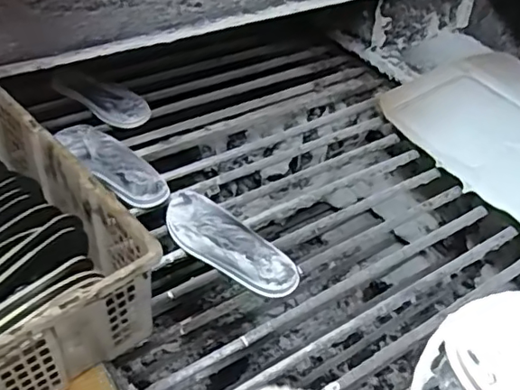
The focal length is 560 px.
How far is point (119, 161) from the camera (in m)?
1.020
